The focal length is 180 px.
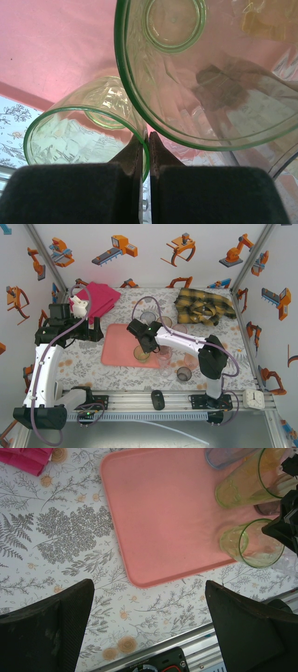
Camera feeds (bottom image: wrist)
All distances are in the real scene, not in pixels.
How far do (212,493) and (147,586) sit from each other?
0.239 m

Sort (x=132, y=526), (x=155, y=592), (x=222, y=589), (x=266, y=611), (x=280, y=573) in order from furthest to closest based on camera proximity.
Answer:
(x=280, y=573) → (x=155, y=592) → (x=132, y=526) → (x=222, y=589) → (x=266, y=611)

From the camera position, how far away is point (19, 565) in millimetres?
343

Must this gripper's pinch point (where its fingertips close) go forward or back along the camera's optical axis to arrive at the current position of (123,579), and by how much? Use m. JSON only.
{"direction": "forward", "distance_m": 0.227}

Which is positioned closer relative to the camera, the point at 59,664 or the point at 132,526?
the point at 59,664

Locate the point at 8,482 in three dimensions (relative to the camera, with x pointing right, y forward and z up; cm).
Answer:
(-25.1, 32.8, 14.0)

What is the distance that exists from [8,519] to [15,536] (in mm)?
33

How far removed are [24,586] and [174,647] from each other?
33.6 centimetres

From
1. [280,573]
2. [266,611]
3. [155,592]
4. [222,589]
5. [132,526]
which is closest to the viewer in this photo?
[266,611]

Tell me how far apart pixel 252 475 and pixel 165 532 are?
17.6 cm

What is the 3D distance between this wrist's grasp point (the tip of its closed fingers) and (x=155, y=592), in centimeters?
24.6

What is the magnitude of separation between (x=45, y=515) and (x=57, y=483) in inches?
2.51

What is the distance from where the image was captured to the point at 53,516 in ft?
1.131

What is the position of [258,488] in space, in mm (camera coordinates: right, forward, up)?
(161, 260, 103)

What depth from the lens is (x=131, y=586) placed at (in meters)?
0.381

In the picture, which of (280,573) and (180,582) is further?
(280,573)

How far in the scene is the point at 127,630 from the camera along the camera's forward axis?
388mm

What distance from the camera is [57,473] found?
0.339 m

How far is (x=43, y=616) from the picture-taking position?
0.260 ft

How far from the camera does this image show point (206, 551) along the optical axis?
0.396 meters

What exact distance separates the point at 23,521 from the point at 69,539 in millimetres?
87

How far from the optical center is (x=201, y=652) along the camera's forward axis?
1.382 feet

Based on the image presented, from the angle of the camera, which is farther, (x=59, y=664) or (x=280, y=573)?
(x=280, y=573)

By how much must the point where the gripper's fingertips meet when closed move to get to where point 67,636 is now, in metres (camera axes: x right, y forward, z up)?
(-0.046, -0.047, -0.024)

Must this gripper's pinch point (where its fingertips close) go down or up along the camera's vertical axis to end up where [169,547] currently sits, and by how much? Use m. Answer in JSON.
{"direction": "up", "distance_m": 0.046}

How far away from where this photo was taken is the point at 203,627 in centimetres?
41.6

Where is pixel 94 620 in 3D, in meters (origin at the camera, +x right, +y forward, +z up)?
(-0.108, 0.375, -0.124)
